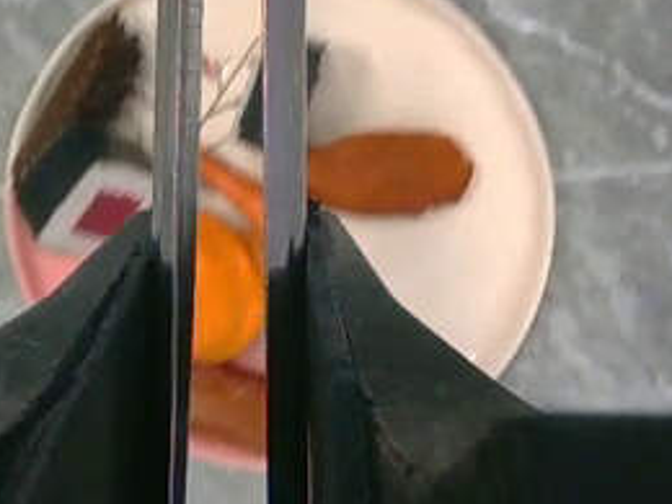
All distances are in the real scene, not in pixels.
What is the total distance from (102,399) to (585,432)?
0.213ft

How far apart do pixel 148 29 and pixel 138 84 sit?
21mm

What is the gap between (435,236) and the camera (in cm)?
39.5

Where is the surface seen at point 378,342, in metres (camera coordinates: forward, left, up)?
(0.097, -0.004, -0.008)

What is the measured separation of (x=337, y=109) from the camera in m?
0.380

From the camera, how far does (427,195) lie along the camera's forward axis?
37.6 cm

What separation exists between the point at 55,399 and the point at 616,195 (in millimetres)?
341

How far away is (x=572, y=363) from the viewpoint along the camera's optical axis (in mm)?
420

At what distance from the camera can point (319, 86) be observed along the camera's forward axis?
1.239 feet

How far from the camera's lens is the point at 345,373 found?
89mm

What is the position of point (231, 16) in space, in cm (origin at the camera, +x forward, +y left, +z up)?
(36.9, 3.9, 8.7)

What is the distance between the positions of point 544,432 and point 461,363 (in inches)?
2.27

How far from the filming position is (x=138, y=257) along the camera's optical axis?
122 mm

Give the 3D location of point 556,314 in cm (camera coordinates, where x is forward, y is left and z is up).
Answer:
(41.3, -8.6, -2.3)

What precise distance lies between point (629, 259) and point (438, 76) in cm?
10.5

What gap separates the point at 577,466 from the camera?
1.37 inches

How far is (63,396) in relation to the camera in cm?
8.3
